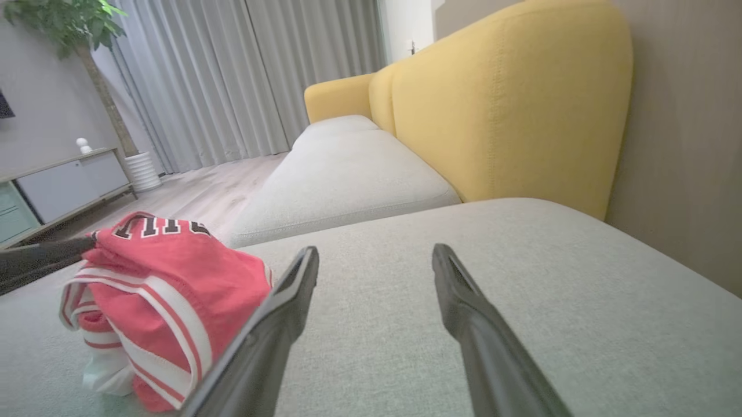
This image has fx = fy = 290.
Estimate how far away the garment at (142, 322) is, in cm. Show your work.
Actual size ≈ 15.0 cm
Edges: (101, 392), (201, 224)
Size in the image = √((201 - 101)² + (392 - 224)²) = 196 px
Depth = focal length × actual size / size in the image = 290 × 15.0 / 196 = 22.2 cm
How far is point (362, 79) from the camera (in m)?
2.606
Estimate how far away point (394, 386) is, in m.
0.207
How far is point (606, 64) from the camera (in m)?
0.488
